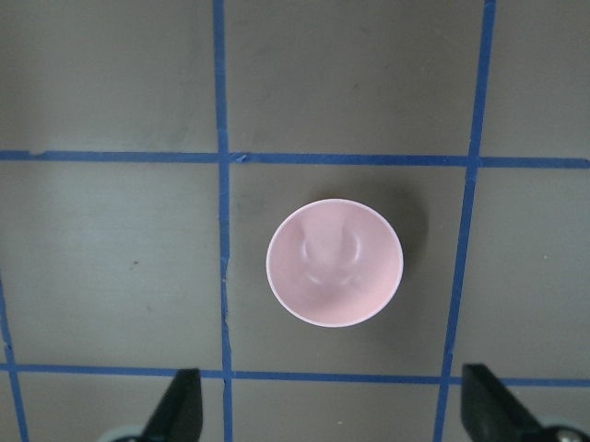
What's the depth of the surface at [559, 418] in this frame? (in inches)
The camera is 18.5 in from the surface at [559, 418].

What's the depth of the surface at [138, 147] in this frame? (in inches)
The camera is 16.0 in from the surface at [138, 147].

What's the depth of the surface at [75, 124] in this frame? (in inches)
The camera is 15.9 in from the surface at [75, 124].

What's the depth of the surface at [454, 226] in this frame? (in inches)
The camera is 16.4 in from the surface at [454, 226].

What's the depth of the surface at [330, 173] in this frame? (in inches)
The camera is 16.0 in from the surface at [330, 173].

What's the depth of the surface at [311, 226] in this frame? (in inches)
The camera is 16.4 in from the surface at [311, 226].

